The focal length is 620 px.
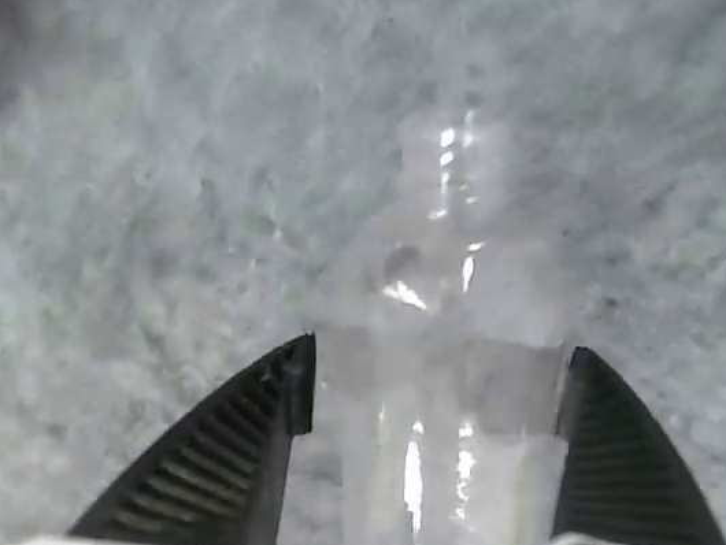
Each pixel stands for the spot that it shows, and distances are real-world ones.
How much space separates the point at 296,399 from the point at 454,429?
4.3cm

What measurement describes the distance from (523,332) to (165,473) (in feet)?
0.28

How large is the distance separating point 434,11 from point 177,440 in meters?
0.09

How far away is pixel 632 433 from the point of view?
10.1 cm

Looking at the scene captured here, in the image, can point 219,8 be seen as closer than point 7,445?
Yes

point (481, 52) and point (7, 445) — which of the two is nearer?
point (481, 52)

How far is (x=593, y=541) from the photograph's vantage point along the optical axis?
7.9 centimetres

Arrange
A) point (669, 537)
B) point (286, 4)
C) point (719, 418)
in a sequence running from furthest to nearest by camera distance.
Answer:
point (719, 418), point (286, 4), point (669, 537)

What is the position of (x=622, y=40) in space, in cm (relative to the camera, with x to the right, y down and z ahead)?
(4.9, -4.4, 11.5)

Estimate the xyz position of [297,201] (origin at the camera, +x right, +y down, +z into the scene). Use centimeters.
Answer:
(-1.4, -1.5, 13.2)

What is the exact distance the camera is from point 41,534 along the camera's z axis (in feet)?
0.57

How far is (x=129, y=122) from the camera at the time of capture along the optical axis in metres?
0.13

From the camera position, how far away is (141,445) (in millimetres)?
161

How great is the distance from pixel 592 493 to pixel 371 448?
7.4 centimetres

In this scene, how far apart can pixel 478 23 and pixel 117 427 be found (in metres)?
0.13

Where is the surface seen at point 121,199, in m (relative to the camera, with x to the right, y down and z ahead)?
(-0.052, -0.016, 0.134)

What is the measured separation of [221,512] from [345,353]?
2.44 inches

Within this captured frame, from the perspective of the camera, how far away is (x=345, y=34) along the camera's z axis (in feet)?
0.39

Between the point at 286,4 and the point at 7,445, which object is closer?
the point at 286,4

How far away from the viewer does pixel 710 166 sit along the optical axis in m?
0.12

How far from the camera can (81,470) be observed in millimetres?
165

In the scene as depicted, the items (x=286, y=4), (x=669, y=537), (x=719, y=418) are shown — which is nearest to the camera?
(x=669, y=537)

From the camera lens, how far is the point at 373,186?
129 millimetres
